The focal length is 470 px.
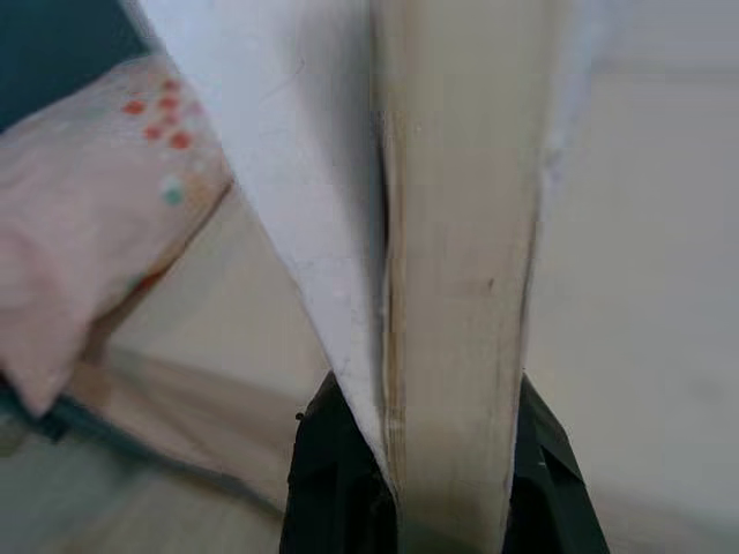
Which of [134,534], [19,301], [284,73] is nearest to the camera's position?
[284,73]

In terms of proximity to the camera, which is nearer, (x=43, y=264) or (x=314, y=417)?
(x=314, y=417)

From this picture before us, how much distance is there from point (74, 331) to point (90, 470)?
561 millimetres

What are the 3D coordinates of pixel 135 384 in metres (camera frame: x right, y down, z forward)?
(-0.258, 0.126, 0.519)

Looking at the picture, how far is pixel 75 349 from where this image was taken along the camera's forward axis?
462 mm

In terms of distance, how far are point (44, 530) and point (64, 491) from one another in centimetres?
6.2

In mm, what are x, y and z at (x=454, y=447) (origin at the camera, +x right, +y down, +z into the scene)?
(12, 23, 62)

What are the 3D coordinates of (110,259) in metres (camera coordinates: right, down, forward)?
(-0.273, -0.013, 0.495)

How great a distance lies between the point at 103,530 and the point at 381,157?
3.188 ft

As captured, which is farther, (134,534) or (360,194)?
(134,534)

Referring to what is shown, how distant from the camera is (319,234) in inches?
2.48

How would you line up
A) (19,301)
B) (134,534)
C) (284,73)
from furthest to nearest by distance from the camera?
1. (134,534)
2. (19,301)
3. (284,73)

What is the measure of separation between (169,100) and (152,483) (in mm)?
655

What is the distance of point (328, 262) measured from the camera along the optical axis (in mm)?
63

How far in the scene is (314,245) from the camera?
6.3 centimetres

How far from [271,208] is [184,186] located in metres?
0.576

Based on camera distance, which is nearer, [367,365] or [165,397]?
[367,365]

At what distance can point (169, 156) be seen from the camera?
58.6cm

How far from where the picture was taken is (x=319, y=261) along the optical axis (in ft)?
0.209

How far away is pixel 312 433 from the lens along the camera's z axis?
75 mm

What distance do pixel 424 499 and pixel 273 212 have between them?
0.044m

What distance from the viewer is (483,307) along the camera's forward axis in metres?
0.059

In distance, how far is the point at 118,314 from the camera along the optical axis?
1.733 feet
